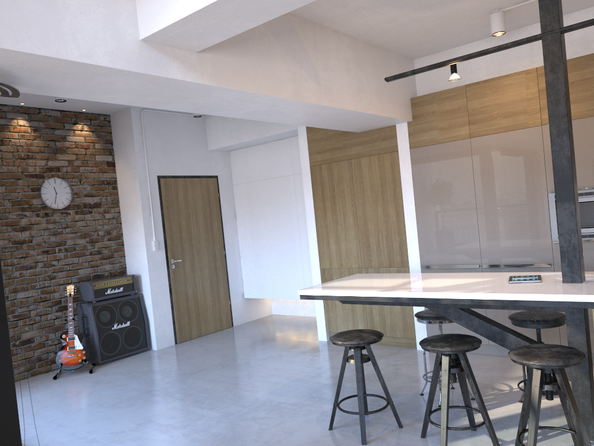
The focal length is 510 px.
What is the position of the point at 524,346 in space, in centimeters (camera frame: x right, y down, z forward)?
(121, 62, 274)

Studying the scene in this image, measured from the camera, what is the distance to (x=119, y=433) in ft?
12.3

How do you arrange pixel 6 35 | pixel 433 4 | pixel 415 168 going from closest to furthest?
pixel 6 35, pixel 433 4, pixel 415 168

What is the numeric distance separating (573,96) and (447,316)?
7.01 feet

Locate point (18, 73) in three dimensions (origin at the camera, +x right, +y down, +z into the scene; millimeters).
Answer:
(-1328, -751, 2456)

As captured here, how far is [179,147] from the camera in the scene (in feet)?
22.0

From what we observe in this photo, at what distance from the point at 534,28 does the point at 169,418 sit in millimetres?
4369

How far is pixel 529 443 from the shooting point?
2.55 meters

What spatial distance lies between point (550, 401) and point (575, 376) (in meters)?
0.70

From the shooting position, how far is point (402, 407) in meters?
3.71

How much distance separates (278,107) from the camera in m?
3.76

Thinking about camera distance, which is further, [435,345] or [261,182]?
[261,182]

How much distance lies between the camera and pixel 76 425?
400 cm

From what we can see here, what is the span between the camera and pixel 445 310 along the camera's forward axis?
3433mm

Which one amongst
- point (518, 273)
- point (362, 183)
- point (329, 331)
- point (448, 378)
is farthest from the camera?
point (329, 331)

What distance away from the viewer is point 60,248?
19.3 feet

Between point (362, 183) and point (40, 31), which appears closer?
point (40, 31)

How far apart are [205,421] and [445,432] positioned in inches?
71.0

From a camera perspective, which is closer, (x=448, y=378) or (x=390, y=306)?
(x=448, y=378)

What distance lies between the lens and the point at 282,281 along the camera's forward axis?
6948mm

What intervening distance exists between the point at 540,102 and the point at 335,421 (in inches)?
119

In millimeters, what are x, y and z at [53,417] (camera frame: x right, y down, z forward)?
(-1998, 1533, 4224)

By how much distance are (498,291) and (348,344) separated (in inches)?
37.6
